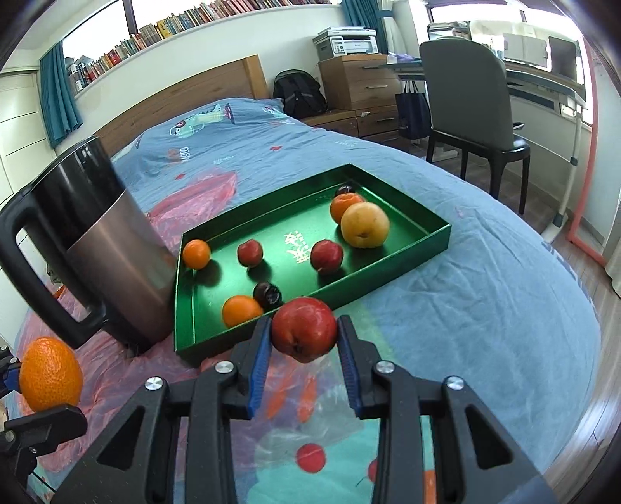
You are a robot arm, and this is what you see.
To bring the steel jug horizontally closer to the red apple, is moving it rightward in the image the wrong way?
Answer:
no
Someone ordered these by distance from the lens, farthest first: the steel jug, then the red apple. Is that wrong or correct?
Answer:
correct
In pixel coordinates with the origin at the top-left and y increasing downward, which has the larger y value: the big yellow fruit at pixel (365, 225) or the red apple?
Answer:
the red apple
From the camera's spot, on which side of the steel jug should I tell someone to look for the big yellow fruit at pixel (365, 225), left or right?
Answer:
right
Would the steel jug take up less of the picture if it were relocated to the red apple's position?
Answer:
no
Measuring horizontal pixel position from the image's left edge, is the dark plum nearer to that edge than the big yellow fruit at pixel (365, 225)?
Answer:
yes
